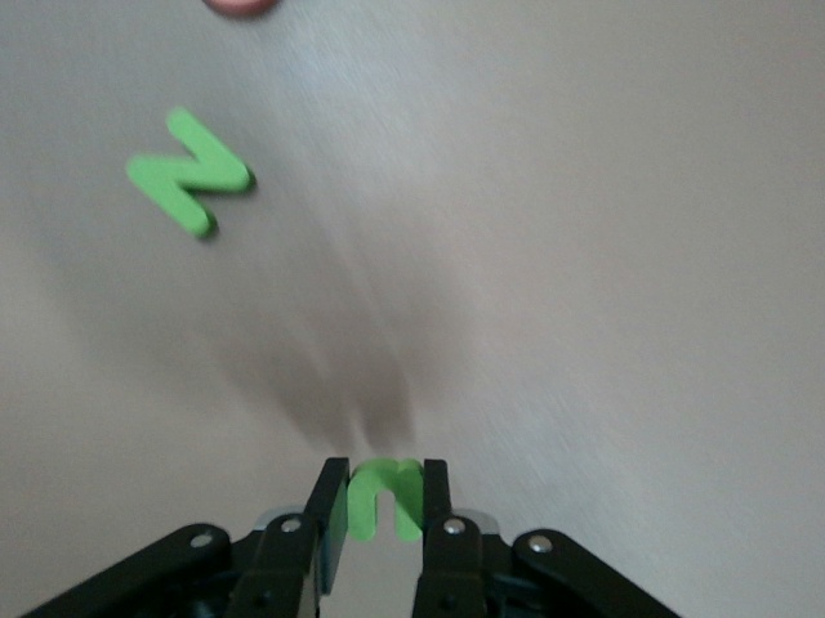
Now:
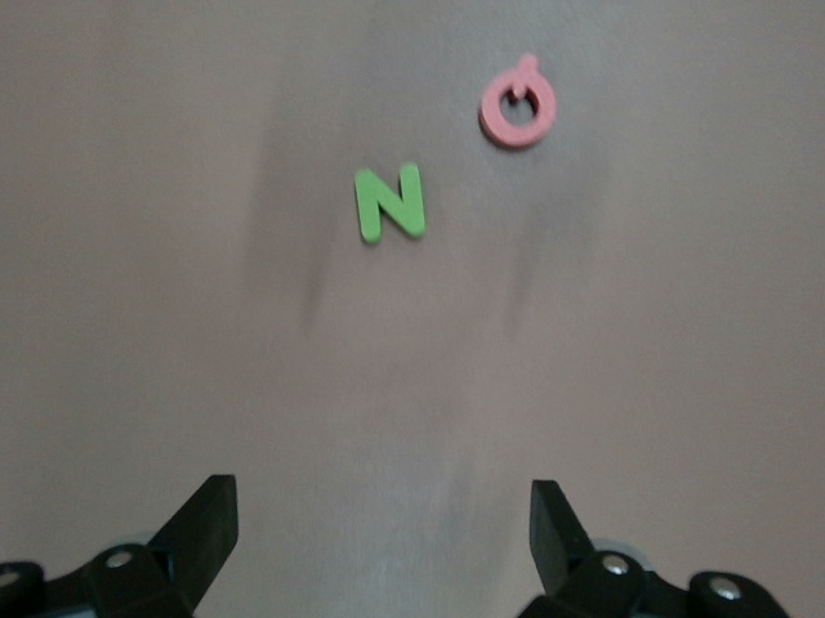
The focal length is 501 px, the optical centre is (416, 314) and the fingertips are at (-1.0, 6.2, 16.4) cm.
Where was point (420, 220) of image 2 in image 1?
[238, 166]
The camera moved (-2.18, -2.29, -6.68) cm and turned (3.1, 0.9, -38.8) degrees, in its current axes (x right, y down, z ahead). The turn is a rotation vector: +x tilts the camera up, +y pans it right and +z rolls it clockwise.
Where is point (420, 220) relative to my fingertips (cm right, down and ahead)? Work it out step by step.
In image 1: (238, 166)
Lens distortion: small
Without the rotation = (238, 166) rotated by (-3.1, -0.9, 38.8) degrees = (355, 113)
Parallax in y = 113 − 220 = -107 px
Pixels from centre = 113 − 314 = -201 px
Depth = (focal length × move down − pixels from centre × move ahead) / parallax = (501 × (-2.29) − (-201) × (-6.68)) / (-107) = (-1147.29 − 1342.68) / (-107) = -2489.97 / (-107) = 23.3 cm
Right of the camera = (x − centre x) × depth / focal length = (420 − 416) × 23.3 / 501 = 0.2 cm
Down from the camera = (y − centre y) × depth / focal length = (220 − 314) × 23.3 / 501 = -4.4 cm
Offset = (right, down, depth) − fingertips = (0.2, -4.4, 23.3) − (-1.0, 6.2, 16.4) = (1.2, -10.6, 6.9) cm
Is that point where the fingertips would close? no
